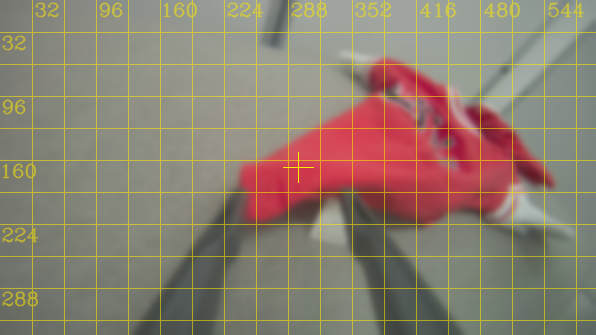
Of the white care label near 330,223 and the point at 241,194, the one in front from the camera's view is the point at 241,194.
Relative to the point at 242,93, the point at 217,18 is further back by 346 millimeters.
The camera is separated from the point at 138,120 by 150 millimeters.
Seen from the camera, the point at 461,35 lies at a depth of 765 millimeters.
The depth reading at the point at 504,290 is 194 millimeters.
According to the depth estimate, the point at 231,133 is 174 millimeters from the camera.
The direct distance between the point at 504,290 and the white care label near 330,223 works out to 184 millimeters.
